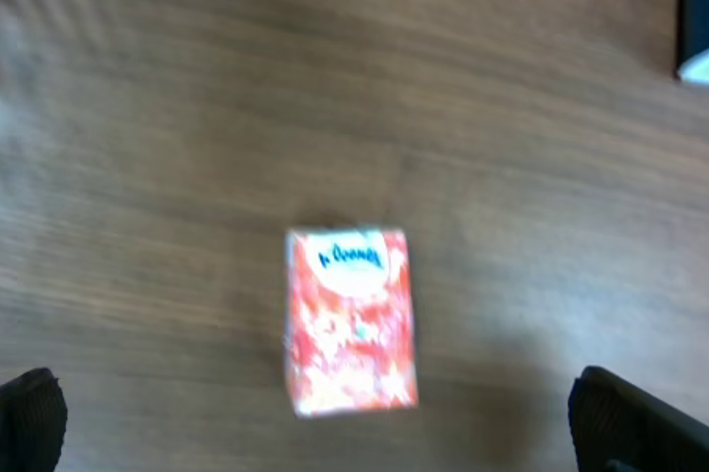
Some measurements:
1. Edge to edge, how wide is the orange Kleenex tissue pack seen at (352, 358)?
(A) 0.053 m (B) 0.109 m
(A) 0.053 m
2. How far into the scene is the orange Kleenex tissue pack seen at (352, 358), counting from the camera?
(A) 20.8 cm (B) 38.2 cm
(A) 20.8 cm
